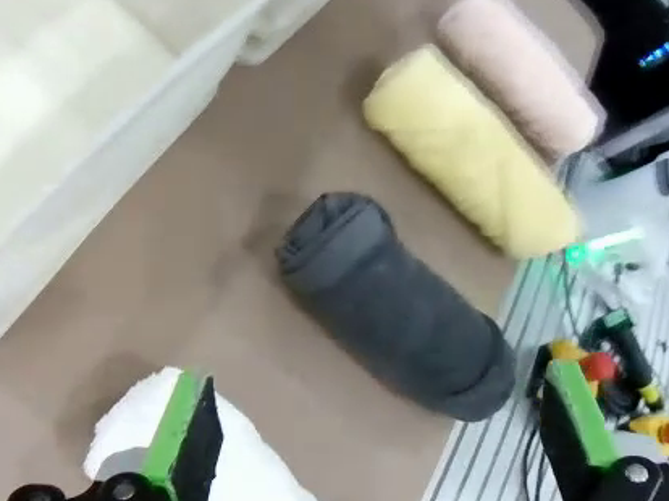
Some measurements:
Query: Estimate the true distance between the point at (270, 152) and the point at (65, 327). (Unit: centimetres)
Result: Straight line: 20.6 cm.
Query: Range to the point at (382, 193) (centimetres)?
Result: Maybe 49.8 cm.
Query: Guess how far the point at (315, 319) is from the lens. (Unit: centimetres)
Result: The camera is 42.9 cm from the point at (315, 319).
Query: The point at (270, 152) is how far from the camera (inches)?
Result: It's 17.8 in away.
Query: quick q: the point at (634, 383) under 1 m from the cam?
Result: yes
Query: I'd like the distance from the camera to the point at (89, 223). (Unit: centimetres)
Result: I'd estimate 33.8 cm.
